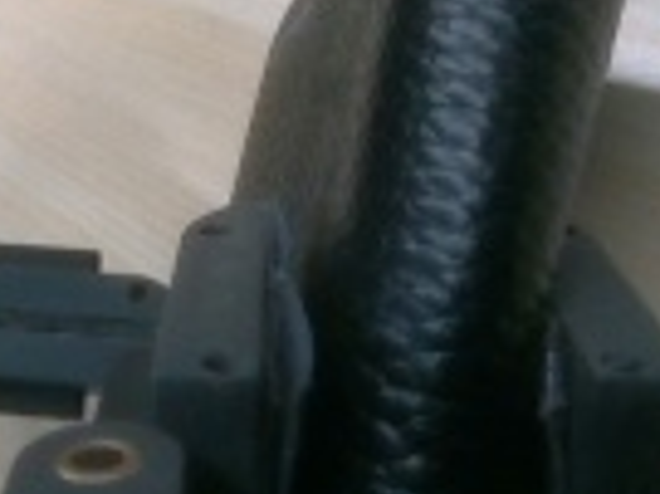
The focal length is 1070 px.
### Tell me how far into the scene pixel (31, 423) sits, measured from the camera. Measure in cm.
Approximately 21.8 cm.

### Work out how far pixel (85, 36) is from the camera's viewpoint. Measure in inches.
About 9.6 in from the camera.

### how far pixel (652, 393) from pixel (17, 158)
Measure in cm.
Roughly 20.4 cm.

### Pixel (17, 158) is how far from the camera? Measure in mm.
Looks like 249 mm.

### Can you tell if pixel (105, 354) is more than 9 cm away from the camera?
yes

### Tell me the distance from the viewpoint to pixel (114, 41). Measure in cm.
Its depth is about 23.7 cm.

